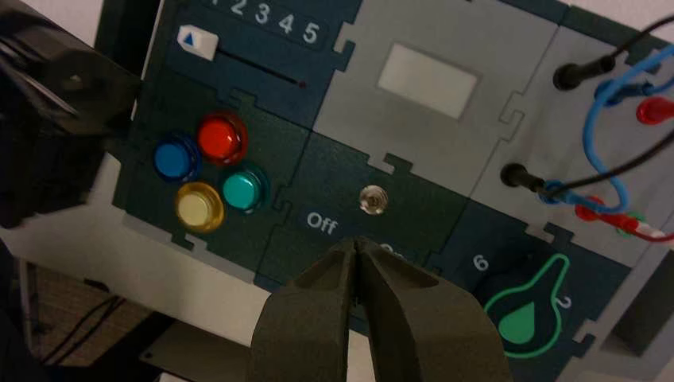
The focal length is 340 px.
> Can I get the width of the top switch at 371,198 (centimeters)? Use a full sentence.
Measured across, the top switch at 371,198 comes to 1.7 cm.
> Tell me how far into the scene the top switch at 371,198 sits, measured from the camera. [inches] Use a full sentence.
Looking through the camera, the top switch at 371,198 is about 8.2 in away.
